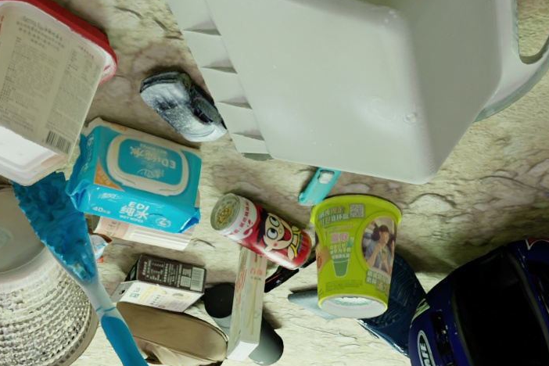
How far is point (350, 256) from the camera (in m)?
0.80
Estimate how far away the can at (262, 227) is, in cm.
88.7
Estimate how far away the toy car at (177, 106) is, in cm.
68.7
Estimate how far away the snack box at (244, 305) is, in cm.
94.6
